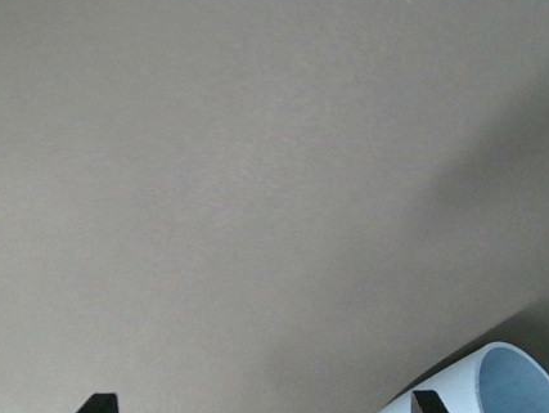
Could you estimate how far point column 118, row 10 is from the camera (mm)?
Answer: 272 millimetres
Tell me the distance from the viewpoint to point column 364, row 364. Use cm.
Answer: 28.2 centimetres
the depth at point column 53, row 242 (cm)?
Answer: 36.0 centimetres
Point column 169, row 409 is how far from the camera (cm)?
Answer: 37.2 centimetres
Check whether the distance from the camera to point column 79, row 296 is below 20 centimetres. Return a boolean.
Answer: false
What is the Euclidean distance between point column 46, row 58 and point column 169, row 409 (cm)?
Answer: 25.6 centimetres
